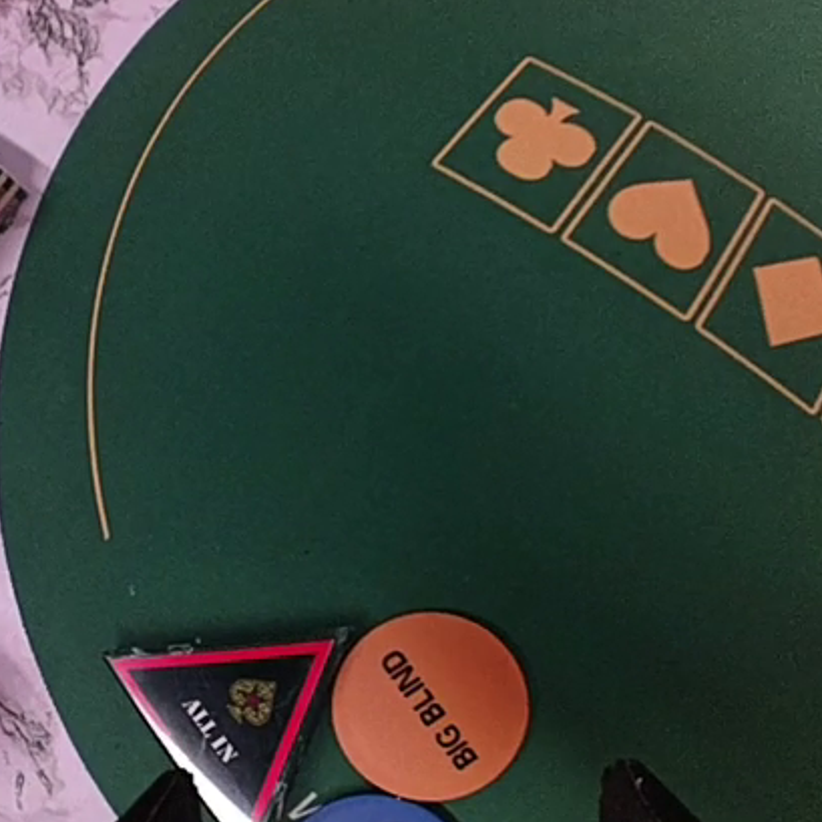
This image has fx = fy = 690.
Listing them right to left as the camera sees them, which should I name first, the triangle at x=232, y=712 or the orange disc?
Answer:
The orange disc.
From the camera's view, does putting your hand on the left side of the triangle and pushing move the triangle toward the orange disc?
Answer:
Yes.
